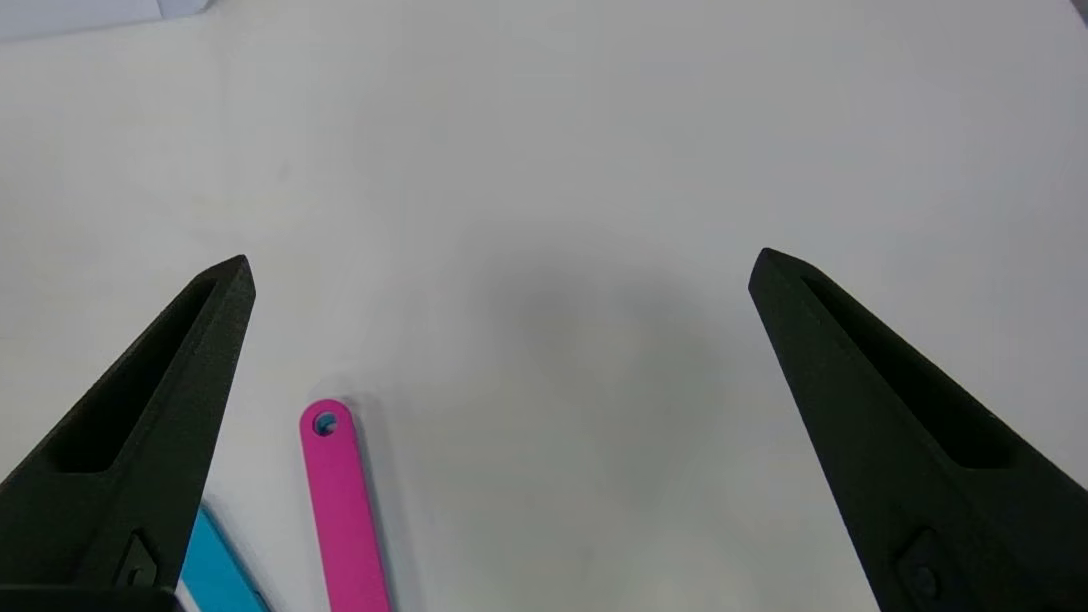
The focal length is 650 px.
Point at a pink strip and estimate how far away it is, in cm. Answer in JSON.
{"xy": [334, 460], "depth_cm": 24.0}
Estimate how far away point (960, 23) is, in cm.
31.4
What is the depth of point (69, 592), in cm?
6.1
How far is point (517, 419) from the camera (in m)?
0.255
